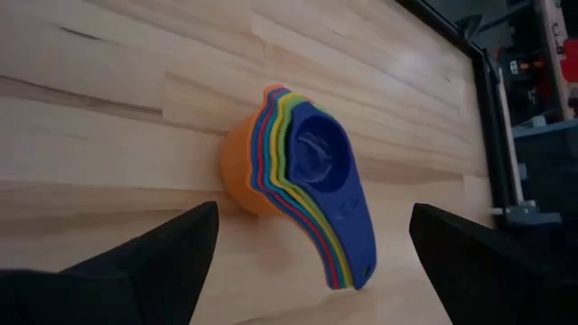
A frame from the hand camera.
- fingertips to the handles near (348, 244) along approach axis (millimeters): 65
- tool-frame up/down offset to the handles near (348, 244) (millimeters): down by 58
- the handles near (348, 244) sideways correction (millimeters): right by 27
